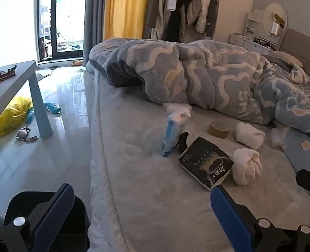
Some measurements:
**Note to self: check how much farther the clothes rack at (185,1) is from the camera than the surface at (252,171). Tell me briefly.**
The clothes rack at (185,1) is 126.0 cm farther back.

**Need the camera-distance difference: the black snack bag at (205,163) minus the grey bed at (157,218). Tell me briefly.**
The black snack bag at (205,163) sits 4.6 cm further back.

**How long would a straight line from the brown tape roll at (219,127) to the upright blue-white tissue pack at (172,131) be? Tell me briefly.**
About 17.2 cm.

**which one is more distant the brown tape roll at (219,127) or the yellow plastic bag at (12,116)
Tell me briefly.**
That would be the yellow plastic bag.

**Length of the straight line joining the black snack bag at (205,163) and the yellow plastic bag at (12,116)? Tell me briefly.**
Around 116.1 cm.

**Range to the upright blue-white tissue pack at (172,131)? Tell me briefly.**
Estimated at 25.3 cm.

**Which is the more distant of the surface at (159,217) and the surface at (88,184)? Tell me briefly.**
Looks like the surface at (88,184).

